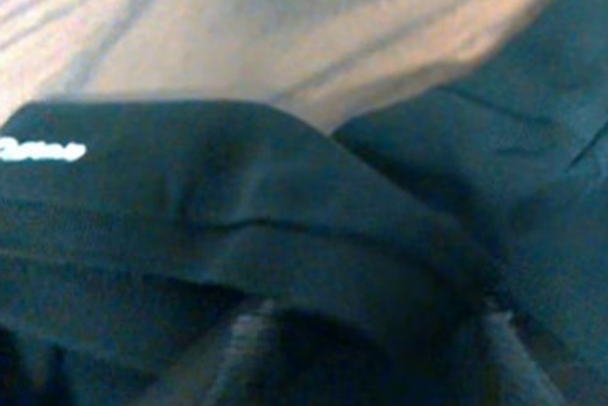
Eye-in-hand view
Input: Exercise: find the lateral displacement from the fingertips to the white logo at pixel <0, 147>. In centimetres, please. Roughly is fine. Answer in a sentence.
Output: The off-center distance of the white logo at pixel <0, 147> from the gripper centerline is 10 centimetres to the left.
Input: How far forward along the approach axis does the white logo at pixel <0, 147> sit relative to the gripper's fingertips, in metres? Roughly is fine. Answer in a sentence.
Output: The forward offset of the white logo at pixel <0, 147> from the gripper's fingertips along the approach axis is 0.05 metres.
